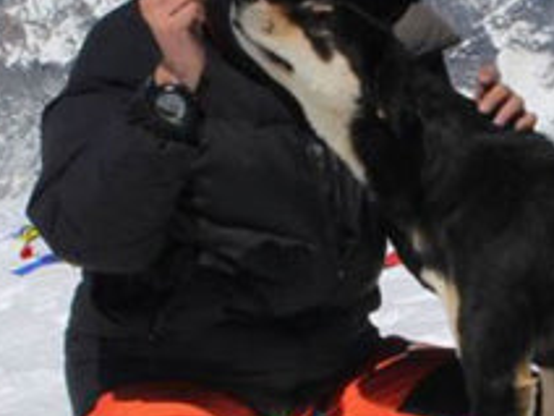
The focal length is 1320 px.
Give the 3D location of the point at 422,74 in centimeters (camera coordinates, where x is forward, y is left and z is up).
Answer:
(394, -43, 40)

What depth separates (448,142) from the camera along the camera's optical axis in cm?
383

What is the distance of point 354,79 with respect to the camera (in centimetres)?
391

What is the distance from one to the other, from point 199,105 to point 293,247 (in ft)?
1.74

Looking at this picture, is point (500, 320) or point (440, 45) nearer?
point (500, 320)

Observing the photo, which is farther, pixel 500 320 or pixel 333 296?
pixel 333 296

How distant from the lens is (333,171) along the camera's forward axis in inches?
162

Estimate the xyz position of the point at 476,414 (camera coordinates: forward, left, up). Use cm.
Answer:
(355, -54, -56)

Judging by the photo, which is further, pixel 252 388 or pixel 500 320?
pixel 252 388

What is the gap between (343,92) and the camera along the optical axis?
393 centimetres

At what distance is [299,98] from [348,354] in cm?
96

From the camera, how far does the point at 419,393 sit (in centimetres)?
444

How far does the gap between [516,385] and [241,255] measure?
0.96m

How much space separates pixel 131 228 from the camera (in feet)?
12.5

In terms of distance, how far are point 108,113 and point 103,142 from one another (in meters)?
0.20

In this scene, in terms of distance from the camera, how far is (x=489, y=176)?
371 centimetres

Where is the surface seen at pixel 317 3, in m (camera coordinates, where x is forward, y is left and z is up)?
(3.94, -0.12, 0.61)

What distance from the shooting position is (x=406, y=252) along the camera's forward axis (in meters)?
4.11

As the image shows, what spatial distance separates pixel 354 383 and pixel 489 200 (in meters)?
1.06

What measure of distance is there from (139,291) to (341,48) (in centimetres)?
97

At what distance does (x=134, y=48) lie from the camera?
4.17 m
